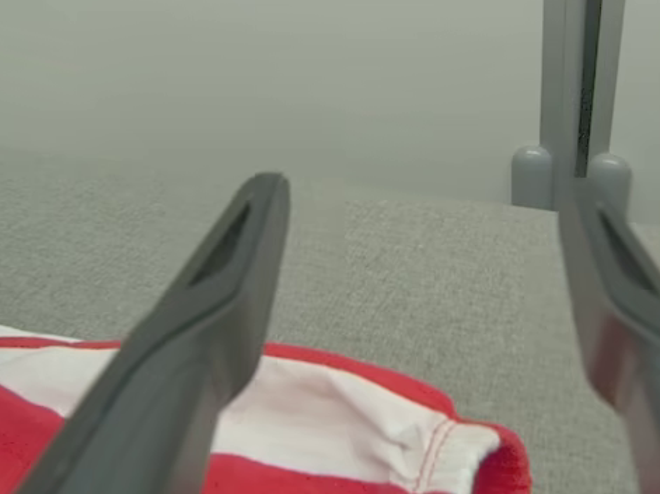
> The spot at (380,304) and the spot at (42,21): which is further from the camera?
the spot at (42,21)
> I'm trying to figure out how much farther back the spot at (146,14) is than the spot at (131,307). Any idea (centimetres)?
37.9 centimetres
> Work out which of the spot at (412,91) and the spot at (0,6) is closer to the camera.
the spot at (412,91)
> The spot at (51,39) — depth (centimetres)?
78.0 centimetres
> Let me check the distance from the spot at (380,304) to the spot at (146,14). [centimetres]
52.1 centimetres
